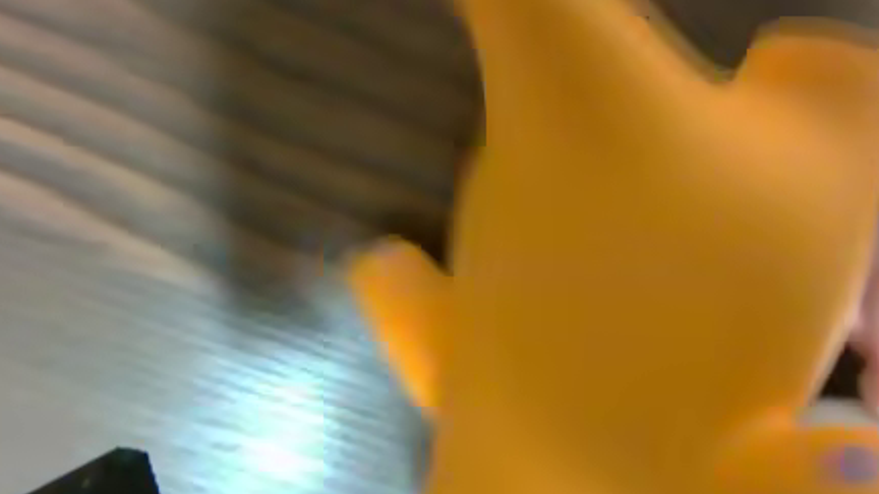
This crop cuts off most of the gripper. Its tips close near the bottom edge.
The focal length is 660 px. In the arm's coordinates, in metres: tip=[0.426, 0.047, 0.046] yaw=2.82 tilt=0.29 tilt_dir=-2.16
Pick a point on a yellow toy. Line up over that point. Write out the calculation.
Yellow toy: at (613, 346)
Going straight down, the gripper lands at: (442, 414)
Gap right in the image ≈ 0.026 m
Gap up in the image ≈ 0.018 m
Image right, in the arm's axes = (cos(yaw), sin(yaw)) = (cos(2.82), sin(2.82)) = (-0.949, 0.316)
Image up, in the arm's axes = (-sin(yaw), cos(yaw)) = (-0.316, -0.949)
Move = gap right × image right + gap up × image up = 0.026 × (-0.949, 0.316) + 0.018 × (-0.316, -0.949) = (-0.030, -0.009) m
Target = tip + move = (0.426, 0.047) + (-0.030, -0.009) = (0.396, 0.038) m
Length of the move = √((-0.030)² + (-0.009)²) = 0.031 m
Lined up before moving (within 0.02 m)? 0.031 ≥ 0.02, so no
